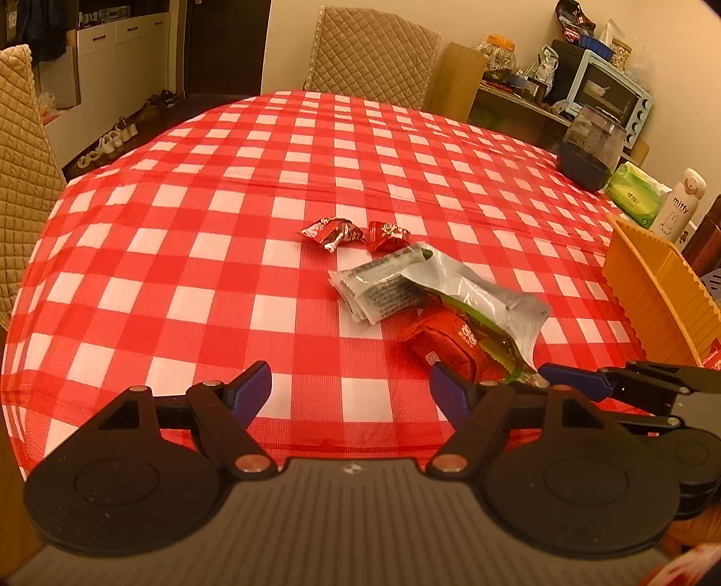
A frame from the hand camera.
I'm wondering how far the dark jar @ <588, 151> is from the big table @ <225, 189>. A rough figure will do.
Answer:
The segment joining the big table @ <225, 189> and the dark jar @ <588, 151> has a length of 628 mm.
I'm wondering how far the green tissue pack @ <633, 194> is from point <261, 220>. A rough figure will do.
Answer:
The segment joining point <261, 220> and the green tissue pack @ <633, 194> has a length of 755 mm.
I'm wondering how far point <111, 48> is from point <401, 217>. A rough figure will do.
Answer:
The segment joining point <401, 217> and point <111, 48> has a length of 2409 mm.
